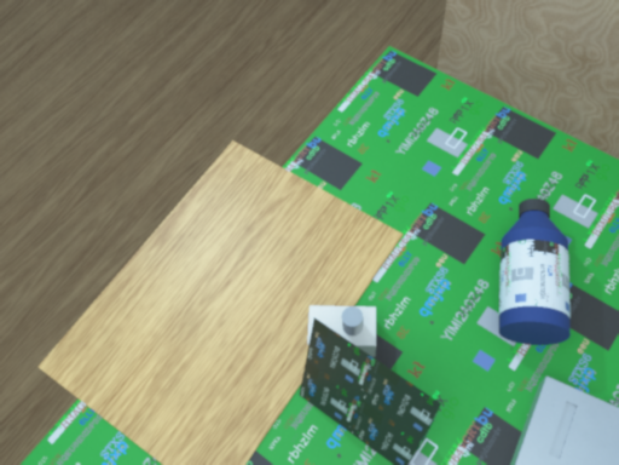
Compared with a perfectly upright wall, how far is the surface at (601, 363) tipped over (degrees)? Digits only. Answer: 90
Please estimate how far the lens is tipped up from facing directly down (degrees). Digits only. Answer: 28
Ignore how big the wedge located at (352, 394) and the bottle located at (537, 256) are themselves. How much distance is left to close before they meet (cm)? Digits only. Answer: 11.5
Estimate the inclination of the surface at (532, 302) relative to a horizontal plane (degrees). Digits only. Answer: 15
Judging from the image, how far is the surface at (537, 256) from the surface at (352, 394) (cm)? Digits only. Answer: 21.5
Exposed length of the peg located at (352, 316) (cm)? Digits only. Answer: 2.7
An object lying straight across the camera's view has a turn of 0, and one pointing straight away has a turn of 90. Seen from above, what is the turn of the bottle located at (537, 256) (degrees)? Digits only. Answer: 81
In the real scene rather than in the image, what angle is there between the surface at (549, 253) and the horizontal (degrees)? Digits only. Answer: 13
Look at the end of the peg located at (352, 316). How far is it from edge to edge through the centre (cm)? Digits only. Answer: 1.9
